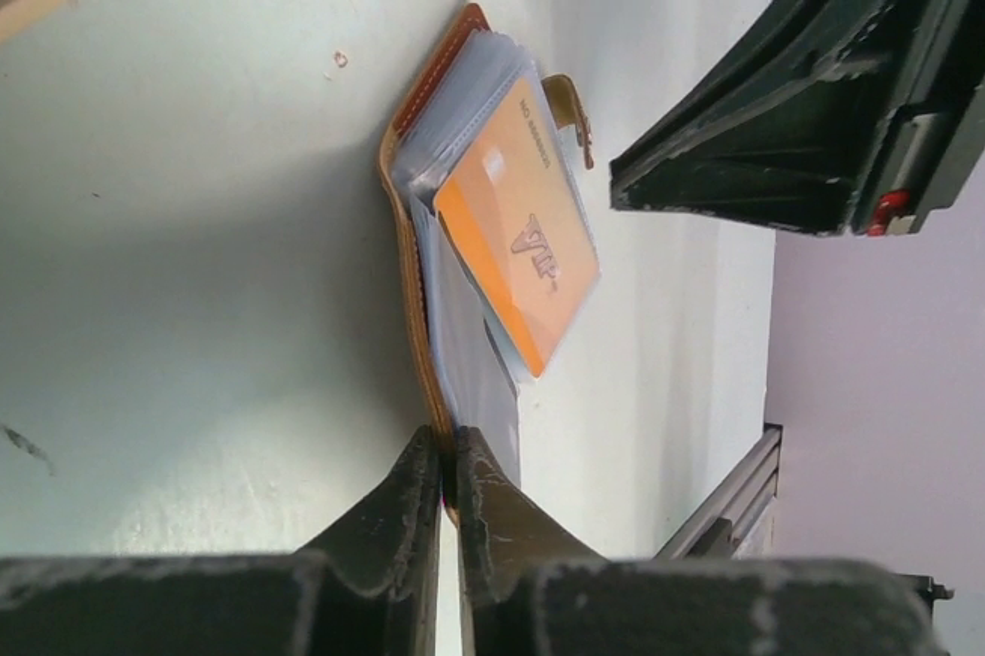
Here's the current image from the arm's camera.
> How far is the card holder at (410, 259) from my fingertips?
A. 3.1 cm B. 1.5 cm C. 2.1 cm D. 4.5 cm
D
